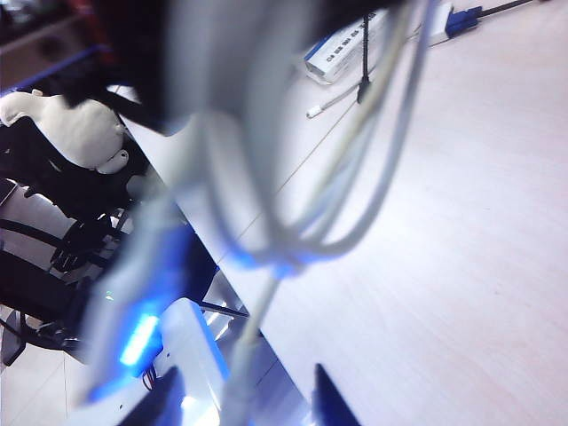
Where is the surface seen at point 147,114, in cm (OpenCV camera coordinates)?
(-4.3, -3.0, 12.4)

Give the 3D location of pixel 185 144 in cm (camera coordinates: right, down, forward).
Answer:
(-22.9, -15.0, 89.8)

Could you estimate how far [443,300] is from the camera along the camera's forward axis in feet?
1.13

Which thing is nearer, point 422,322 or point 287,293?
point 422,322

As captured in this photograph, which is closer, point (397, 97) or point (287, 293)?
point (287, 293)

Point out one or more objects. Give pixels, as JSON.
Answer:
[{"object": "cable", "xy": [393, 151]}]

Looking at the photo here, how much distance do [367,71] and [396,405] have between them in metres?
0.45

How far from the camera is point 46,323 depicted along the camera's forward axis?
456mm

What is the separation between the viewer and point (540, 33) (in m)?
0.43

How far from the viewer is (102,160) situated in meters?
1.96

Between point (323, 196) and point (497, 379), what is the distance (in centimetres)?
28.3

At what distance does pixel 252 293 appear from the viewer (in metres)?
0.50

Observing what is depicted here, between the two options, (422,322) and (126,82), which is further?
(422,322)

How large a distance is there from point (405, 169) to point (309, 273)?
0.16 m

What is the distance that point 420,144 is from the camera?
456 mm

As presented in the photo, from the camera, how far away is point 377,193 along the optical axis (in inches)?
17.96

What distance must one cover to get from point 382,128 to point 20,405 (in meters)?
2.58

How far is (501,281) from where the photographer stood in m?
0.32
